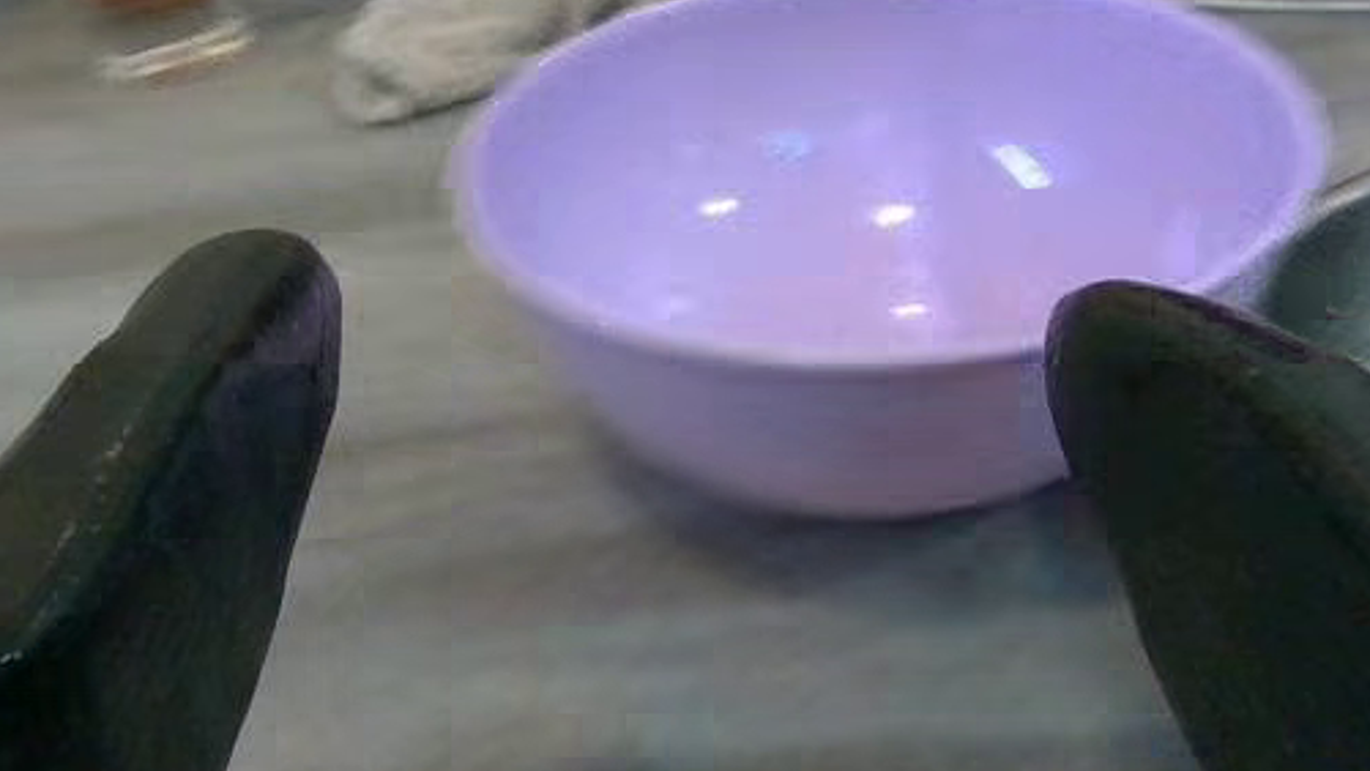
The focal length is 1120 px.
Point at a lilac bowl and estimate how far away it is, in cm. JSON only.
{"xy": [884, 220], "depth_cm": 24.2}
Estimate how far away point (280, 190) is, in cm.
33.8
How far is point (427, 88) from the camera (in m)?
0.365
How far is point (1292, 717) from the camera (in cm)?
6.9
